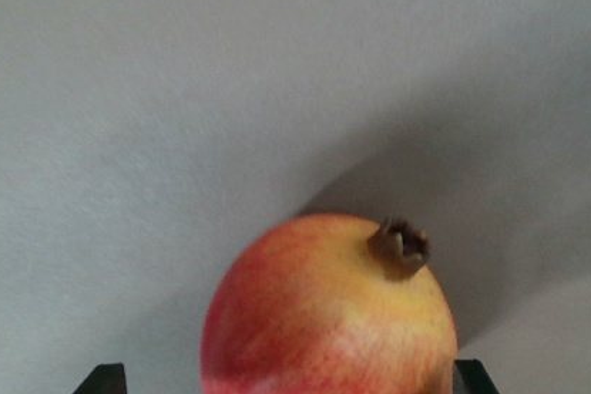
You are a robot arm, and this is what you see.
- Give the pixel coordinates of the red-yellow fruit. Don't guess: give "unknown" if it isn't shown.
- <326, 354>
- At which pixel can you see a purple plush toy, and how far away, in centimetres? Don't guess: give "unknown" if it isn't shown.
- unknown
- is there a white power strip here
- nope
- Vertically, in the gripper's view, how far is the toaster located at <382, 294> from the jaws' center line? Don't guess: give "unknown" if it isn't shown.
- unknown
